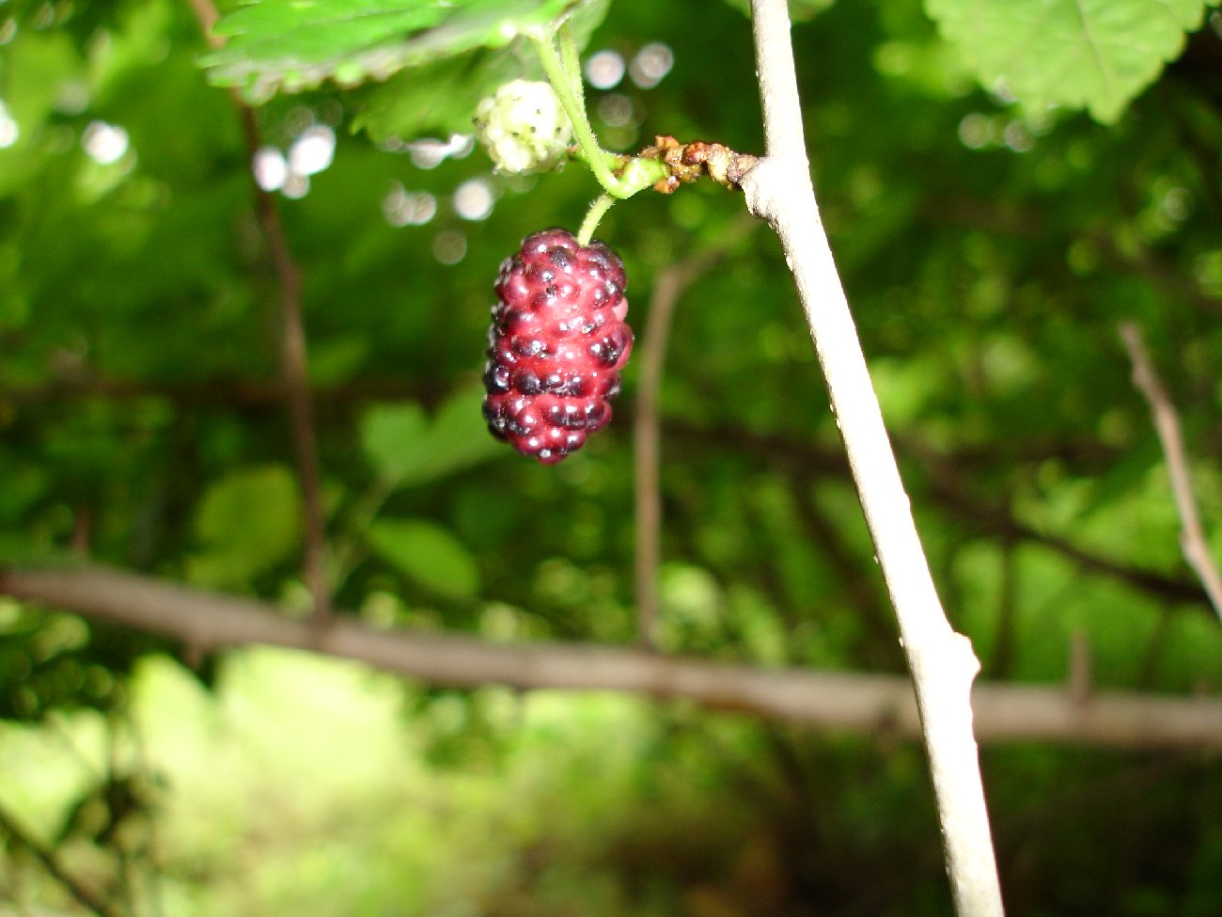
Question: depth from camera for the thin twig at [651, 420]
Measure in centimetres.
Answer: It's roughly 28.0 cm from the lens.

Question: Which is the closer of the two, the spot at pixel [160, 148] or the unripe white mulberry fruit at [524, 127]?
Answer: The unripe white mulberry fruit at [524, 127] is nearer the lens.

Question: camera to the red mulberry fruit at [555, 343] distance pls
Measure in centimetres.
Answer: The red mulberry fruit at [555, 343] sits about 15.0 cm away.

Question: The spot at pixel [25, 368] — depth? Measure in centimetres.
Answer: Looks like 30.5 cm.

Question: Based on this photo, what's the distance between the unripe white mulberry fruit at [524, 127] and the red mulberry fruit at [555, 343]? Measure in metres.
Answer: Around 0.021 m, point to point.

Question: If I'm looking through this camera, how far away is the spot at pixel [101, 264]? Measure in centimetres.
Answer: That's 27.3 cm.

